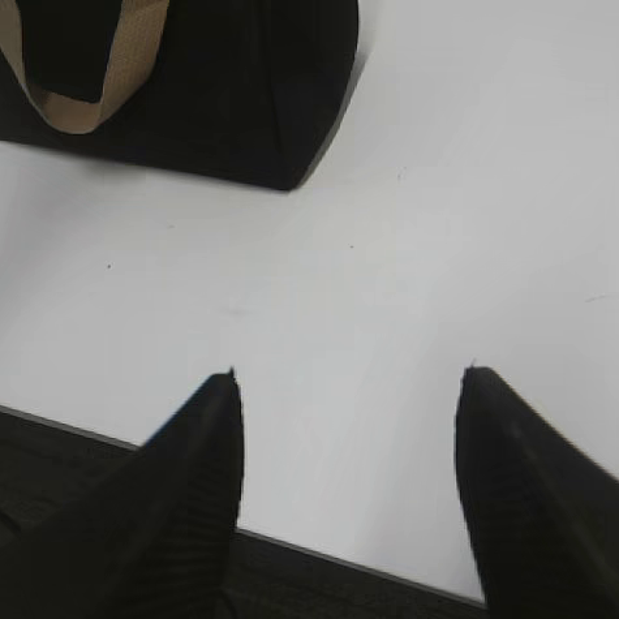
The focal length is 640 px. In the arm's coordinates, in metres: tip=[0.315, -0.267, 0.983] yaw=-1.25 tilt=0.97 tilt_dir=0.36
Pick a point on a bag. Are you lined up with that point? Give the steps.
Bag: at (211, 87)
Spot straight below the gripper: (371, 576)
Error right in the picture ~ -0.083 m
Error up in the picture ~ 0.251 m
Picture right, in the arm's axes = (cos(yaw), sin(yaw)) = (cos(-1.25), sin(-1.25)) = (0.315, -0.949)
Picture up, in the arm's axes = (-sin(yaw), cos(yaw)) = (0.949, 0.315)
Move = error right * picture right + error up * picture up = -0.083 * (0.315, -0.949) + 0.251 * (0.949, 0.315) = (0.212, 0.158) m
Target = tip + move = (0.315, -0.267) + (0.212, 0.158) = (0.527, -0.109) m
Distance to move = sqrt(0.212**2 + 0.158**2) = 0.264 m
Lined up (within 0.02 m)? 0.264 >= 0.02, so no
